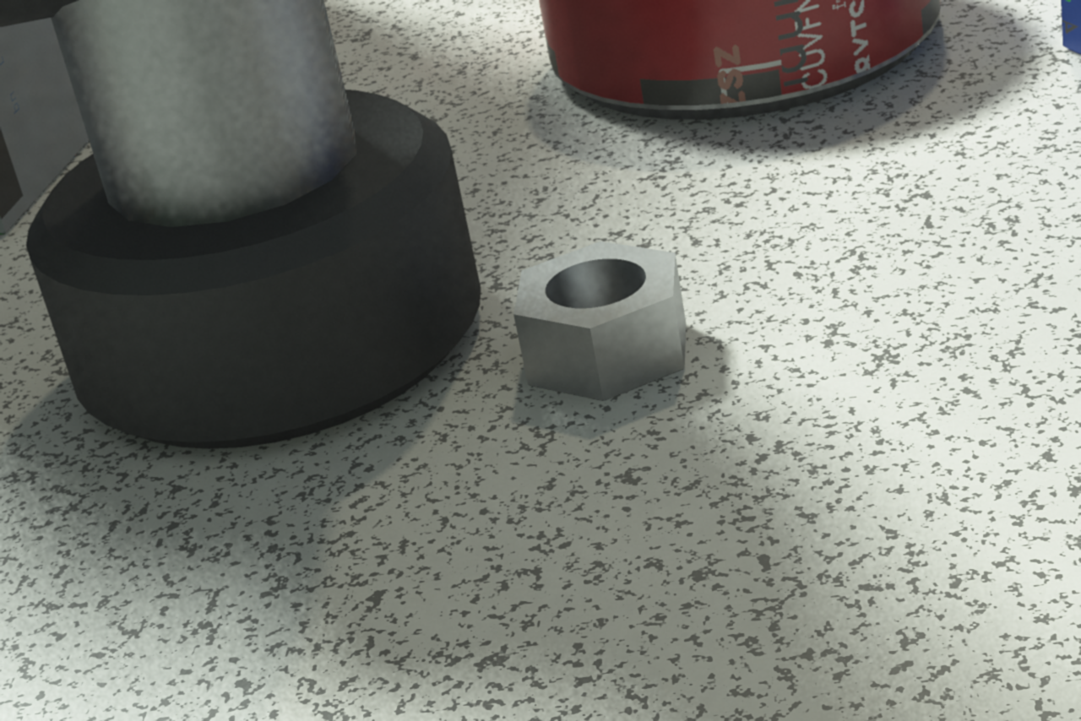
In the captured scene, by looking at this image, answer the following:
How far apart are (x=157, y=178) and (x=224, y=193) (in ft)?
0.035

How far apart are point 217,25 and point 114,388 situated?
0.062m

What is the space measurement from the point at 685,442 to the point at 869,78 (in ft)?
0.432

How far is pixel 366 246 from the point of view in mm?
307

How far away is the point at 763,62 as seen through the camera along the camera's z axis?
15.30 inches

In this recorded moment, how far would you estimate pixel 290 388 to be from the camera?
311 millimetres

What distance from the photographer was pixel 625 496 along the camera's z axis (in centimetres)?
28.9

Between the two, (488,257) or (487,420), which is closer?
(487,420)

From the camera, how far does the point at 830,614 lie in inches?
10.11

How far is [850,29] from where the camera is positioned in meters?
0.390

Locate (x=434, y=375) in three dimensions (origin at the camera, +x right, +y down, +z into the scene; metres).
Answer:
(-0.018, 0.002, 0.329)

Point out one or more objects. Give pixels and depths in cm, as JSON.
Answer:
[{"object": "nut", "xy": [605, 334], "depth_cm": 30.7}]

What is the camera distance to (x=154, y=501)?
310mm

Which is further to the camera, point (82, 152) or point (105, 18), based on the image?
point (82, 152)

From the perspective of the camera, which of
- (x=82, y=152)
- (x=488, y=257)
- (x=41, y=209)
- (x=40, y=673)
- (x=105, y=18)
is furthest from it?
(x=82, y=152)

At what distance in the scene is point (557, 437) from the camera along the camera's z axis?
1.003 feet

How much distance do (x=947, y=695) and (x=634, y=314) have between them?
0.091 metres

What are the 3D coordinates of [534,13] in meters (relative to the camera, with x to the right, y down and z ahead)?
(-0.002, -0.083, 0.473)
